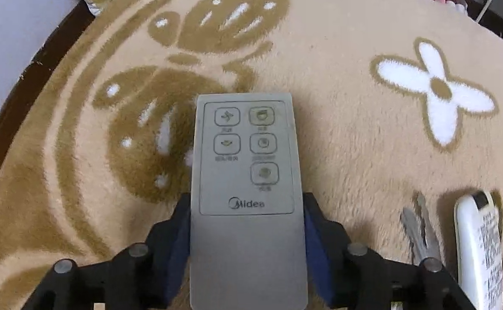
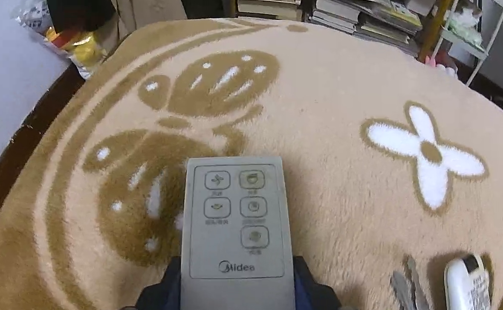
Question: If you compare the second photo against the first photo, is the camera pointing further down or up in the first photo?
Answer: Down.

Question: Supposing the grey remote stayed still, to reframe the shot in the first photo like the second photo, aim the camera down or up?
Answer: Up.

